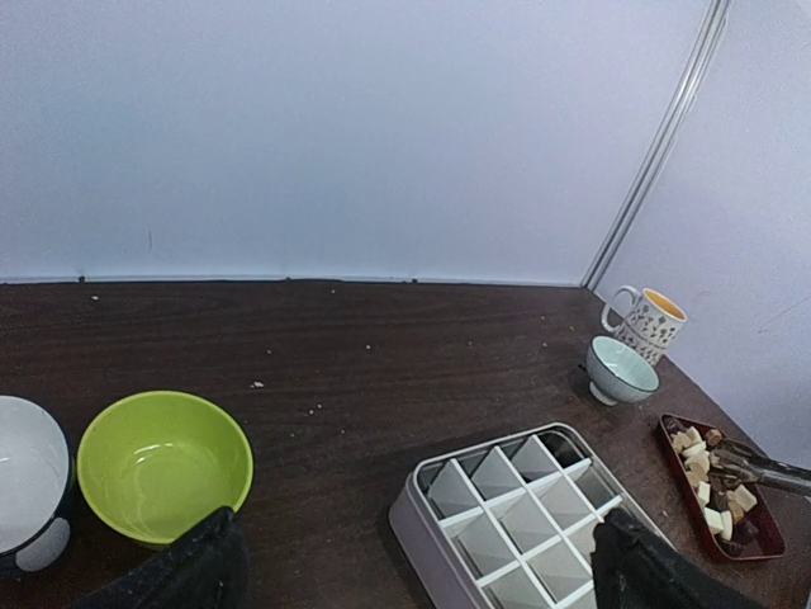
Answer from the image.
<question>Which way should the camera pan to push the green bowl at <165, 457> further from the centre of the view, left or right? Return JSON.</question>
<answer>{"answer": "right"}</answer>
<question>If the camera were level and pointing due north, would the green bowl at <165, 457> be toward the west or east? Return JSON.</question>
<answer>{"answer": "west"}</answer>
